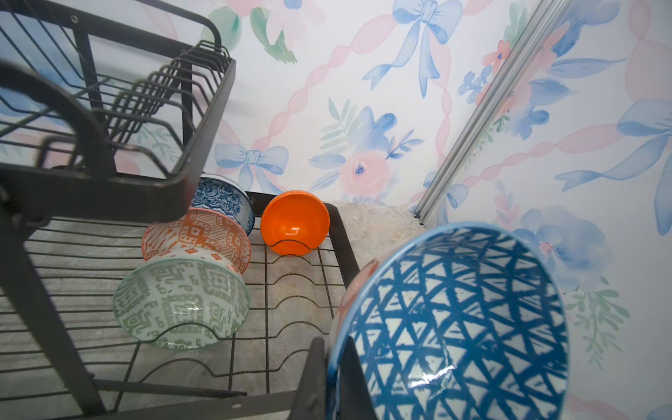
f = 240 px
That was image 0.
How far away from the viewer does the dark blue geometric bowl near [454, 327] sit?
135 millimetres
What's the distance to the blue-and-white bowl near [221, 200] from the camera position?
341 millimetres
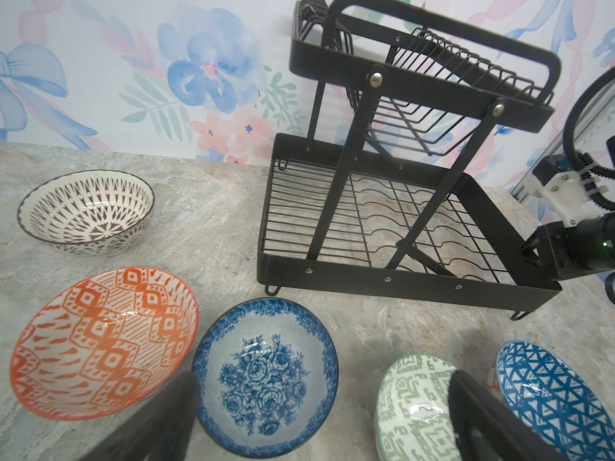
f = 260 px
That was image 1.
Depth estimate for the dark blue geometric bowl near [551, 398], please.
270 millimetres
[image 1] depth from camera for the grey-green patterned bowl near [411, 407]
251 millimetres
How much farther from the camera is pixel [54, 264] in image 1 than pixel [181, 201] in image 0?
212 millimetres
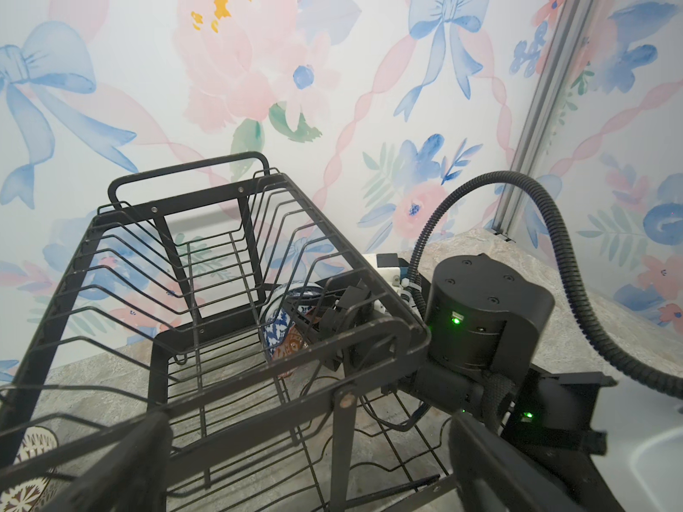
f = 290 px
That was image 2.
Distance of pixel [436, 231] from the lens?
682 millimetres
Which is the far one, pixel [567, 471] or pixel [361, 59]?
Pixel [361, 59]
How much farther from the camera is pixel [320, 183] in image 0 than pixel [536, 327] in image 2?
397 millimetres
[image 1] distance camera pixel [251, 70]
434 millimetres
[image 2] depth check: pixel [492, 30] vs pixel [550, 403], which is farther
Pixel [492, 30]
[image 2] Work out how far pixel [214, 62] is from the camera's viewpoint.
348 millimetres
